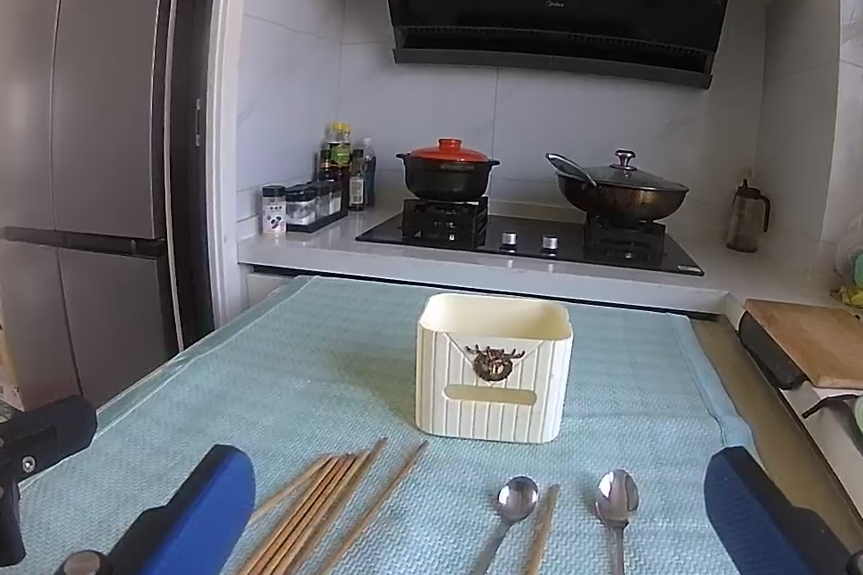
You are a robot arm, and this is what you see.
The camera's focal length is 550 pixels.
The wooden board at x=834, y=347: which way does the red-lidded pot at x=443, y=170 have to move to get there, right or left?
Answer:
Right
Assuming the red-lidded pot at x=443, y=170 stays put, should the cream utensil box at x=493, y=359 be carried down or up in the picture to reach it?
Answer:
Up
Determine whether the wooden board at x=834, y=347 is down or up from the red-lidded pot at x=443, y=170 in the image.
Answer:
Down
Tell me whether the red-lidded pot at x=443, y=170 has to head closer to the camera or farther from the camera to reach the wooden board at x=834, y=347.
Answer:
Closer
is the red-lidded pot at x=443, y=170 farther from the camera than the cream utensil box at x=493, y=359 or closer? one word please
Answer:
Farther
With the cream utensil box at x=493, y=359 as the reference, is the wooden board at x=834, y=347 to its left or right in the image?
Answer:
Right
